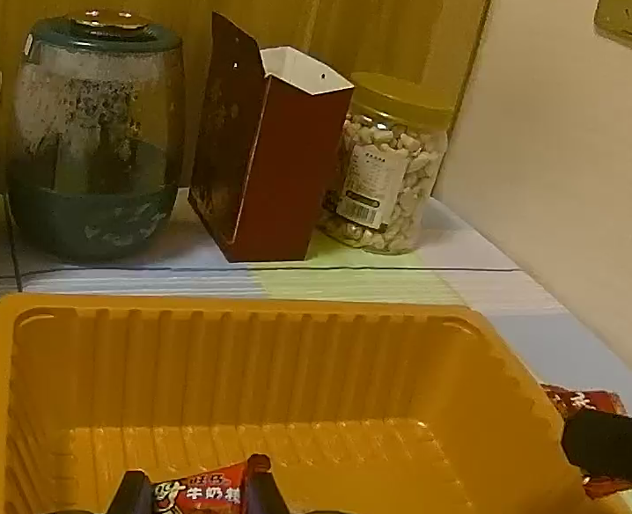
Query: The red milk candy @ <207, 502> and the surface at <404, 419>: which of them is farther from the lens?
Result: surface at <404, 419>
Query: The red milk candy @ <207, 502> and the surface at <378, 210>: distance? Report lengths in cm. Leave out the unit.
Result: 42.8
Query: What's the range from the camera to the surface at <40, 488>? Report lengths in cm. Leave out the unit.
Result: 23.9
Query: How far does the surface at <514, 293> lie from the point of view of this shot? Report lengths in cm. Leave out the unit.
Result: 57.5
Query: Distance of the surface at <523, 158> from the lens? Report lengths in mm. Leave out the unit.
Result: 632
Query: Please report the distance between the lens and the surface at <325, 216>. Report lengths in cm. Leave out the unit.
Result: 57.5
